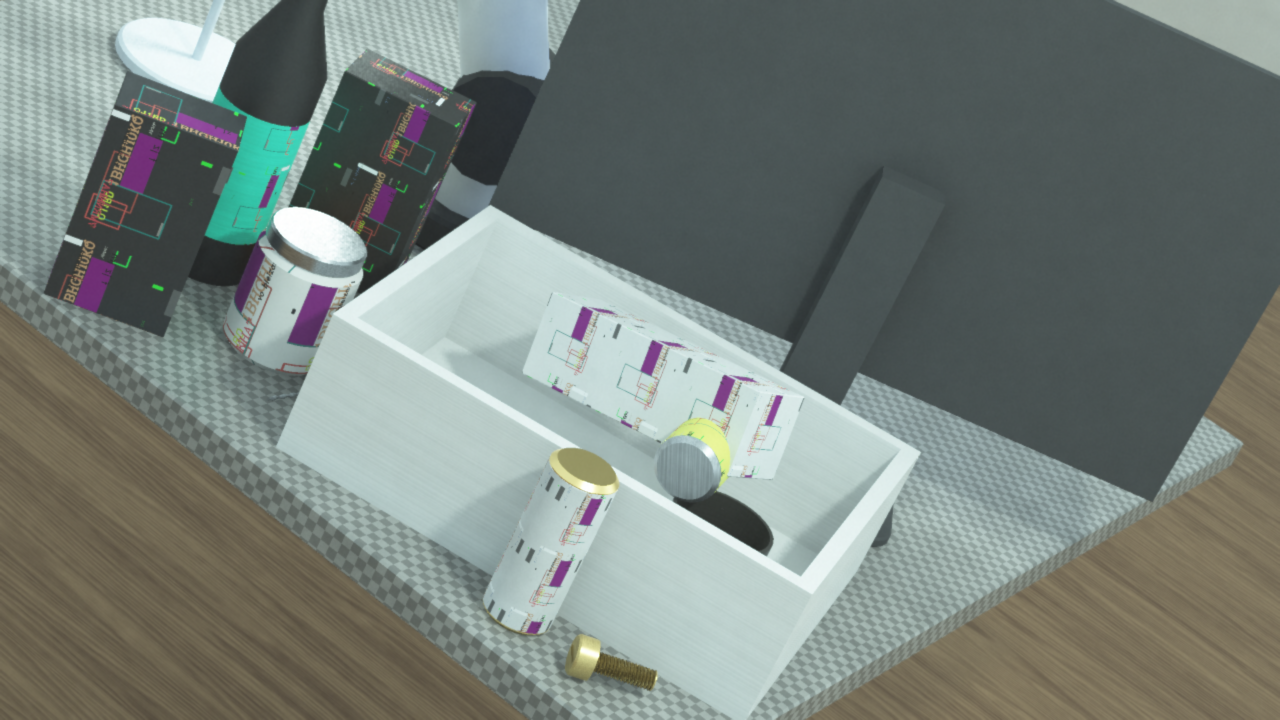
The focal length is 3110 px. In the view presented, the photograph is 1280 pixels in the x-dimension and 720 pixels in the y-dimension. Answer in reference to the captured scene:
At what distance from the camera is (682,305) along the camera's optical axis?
9.167 feet

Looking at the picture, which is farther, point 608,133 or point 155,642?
point 155,642

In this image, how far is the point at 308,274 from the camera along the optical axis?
234.6 centimetres

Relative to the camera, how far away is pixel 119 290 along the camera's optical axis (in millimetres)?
2344

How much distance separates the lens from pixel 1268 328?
531.6cm

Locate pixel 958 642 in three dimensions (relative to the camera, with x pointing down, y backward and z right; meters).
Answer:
(0.356, -3.916, 0.401)

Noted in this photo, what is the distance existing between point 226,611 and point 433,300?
962mm

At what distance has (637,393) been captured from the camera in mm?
2346

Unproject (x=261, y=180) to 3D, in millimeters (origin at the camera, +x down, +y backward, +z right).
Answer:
(-140, -2426, -295)

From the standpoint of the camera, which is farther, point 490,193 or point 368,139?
point 490,193

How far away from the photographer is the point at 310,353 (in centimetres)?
238.3

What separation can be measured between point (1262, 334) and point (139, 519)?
2.488m

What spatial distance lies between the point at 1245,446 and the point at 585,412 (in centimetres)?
251.4

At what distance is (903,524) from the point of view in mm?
2607

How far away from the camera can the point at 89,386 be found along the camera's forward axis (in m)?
3.581

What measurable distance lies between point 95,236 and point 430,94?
328 mm

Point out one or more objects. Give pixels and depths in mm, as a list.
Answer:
- monitor [932,200]: 2468 mm
- bolt [605,664]: 2190 mm

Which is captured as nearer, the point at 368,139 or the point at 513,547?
the point at 513,547
